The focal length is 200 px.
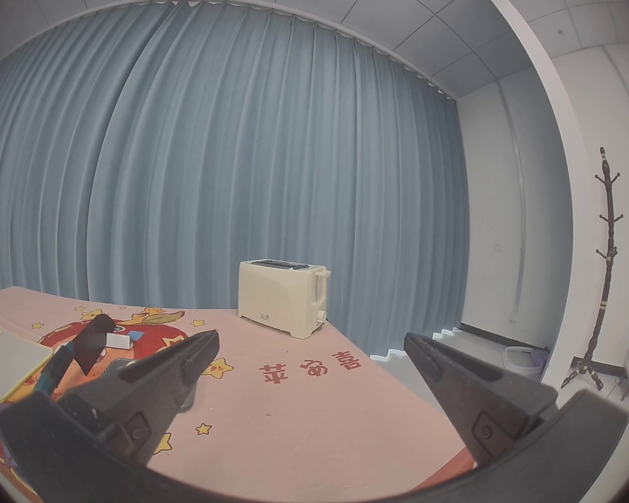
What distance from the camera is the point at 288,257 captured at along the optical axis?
1.16m

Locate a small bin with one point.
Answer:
(524,360)

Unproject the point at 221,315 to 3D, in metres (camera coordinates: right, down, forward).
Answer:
(-0.269, 0.187, 0.530)

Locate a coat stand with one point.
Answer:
[608,269]

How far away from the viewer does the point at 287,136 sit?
107.3 centimetres

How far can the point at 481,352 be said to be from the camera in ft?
4.69

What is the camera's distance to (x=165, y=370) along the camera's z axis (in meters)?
0.05

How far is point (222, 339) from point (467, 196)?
255.4 centimetres

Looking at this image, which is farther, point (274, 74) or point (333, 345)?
point (274, 74)

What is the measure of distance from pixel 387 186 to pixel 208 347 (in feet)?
5.04

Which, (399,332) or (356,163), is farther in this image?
(399,332)

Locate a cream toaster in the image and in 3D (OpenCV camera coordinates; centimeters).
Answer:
[283, 296], at (-7.2, 10.7, 45.7)

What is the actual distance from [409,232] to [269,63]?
1.64 m

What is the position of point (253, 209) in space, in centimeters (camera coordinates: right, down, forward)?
(-33.7, -23.2, 105.3)

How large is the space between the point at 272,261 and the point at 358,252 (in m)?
0.87

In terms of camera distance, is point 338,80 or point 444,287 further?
point 444,287

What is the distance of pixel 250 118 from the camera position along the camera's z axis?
97.7 cm

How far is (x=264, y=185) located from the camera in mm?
1059

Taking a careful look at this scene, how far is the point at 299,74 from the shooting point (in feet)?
3.44

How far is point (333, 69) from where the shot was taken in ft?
3.73
